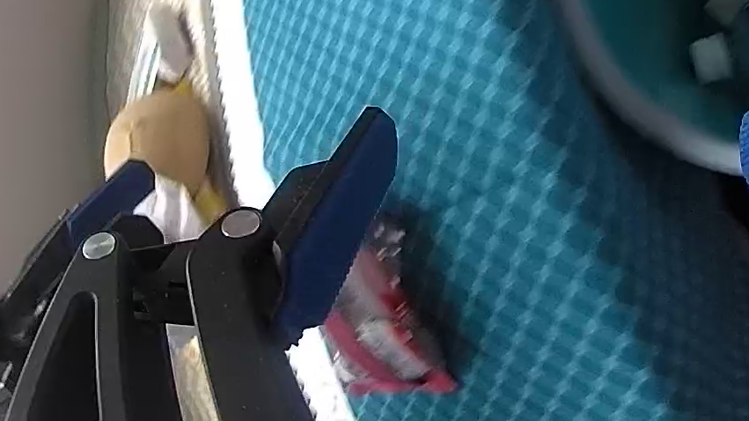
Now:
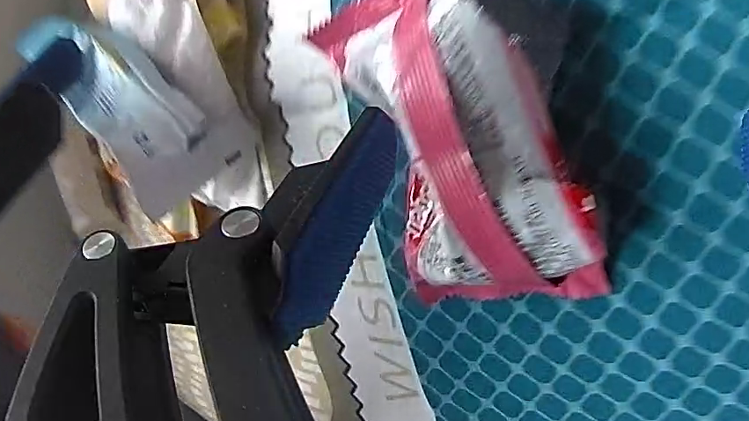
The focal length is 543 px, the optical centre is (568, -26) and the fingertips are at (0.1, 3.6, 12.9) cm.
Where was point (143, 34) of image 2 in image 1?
[155, 220]
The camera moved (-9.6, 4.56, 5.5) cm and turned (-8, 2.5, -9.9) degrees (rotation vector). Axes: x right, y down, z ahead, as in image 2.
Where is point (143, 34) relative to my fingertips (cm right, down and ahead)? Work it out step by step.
In image 1: (155, 220)
Lens distortion: too large to triangulate
Depth ≈ 18.5 cm
Right of the camera ≈ -18.8 cm
Down from the camera ≈ 2.7 cm
Offset = (right, down, depth) - fingertips = (-18.8, 2.7, 18.5) - (0.1, 3.6, 12.9) = (-18.9, -0.9, 5.6) cm
Would the fingertips close on that exact spot? no
